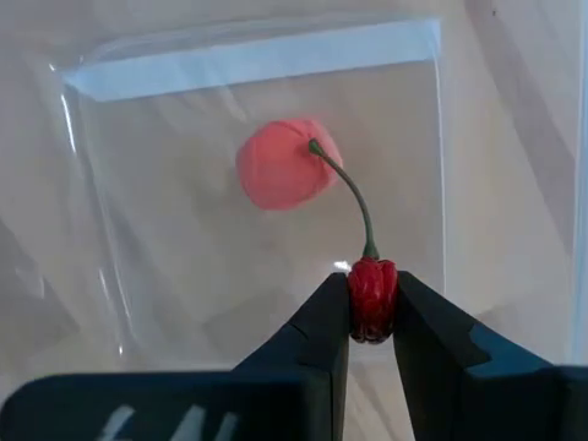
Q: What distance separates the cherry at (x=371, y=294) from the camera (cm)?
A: Approx. 9.0 cm.
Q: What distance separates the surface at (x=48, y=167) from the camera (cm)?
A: Approx. 14.5 cm.
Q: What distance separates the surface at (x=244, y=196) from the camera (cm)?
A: Approx. 13.7 cm.
